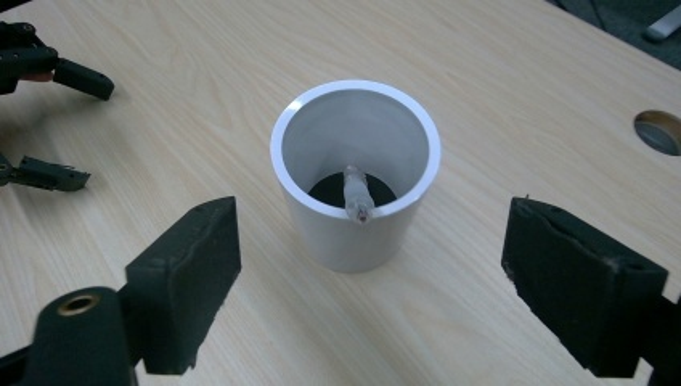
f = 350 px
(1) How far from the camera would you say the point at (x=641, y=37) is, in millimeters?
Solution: Looks like 1322 millimeters.
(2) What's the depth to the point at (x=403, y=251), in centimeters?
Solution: 24.9 centimeters, roughly.
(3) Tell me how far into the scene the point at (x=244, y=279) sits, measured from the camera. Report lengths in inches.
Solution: 9.4 inches or so.
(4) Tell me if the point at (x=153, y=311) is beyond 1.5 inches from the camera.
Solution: Yes
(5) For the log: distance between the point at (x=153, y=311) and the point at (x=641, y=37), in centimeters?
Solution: Estimated: 183.2 centimeters.
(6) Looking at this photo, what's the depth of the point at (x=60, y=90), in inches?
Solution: I'd say 12.7 inches.
